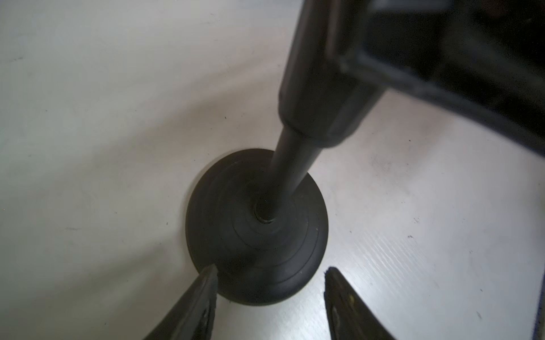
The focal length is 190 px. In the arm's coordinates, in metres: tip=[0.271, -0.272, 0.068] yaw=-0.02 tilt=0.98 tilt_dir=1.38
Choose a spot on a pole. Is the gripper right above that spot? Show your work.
Pole: at (290, 170)
Where the gripper would land: (256, 277)
Error right in the image: about -0.001 m
Error up in the image: about 0.037 m
Image right, in the arm's axes = (cos(yaw), sin(yaw)) = (cos(-0.02), sin(-0.02)) = (1.000, -0.020)
Image up, in the arm's axes = (-sin(yaw), cos(yaw)) = (0.020, 1.000)
Move = error right * image right + error up * image up = -0.001 * (1.000, -0.020) + 0.037 * (0.020, 1.000) = (0.000, 0.037) m
Goal = tip + move = (0.271, -0.272) + (0.000, 0.037) = (0.271, -0.235) m
Distance to move = sqrt(0.000^2 + 0.037^2) = 0.037 m
Lined up (within 0.02 m)? 0.037 >= 0.02, so no
